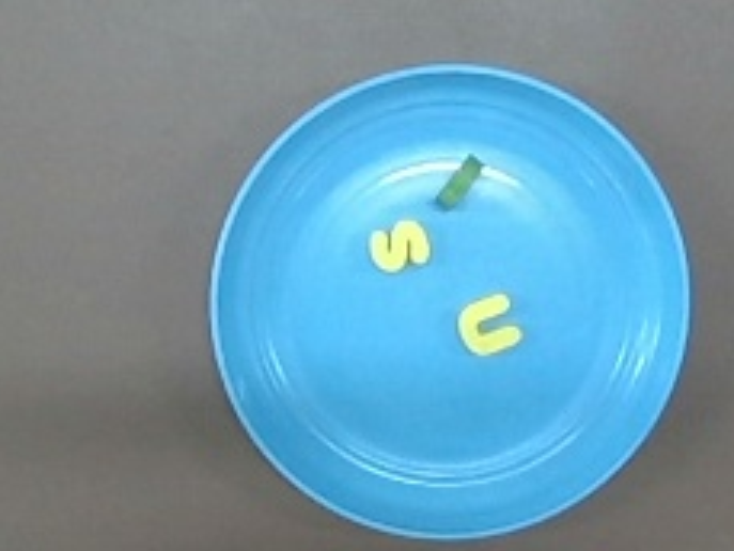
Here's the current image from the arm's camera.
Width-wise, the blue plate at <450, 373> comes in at 8 inches.
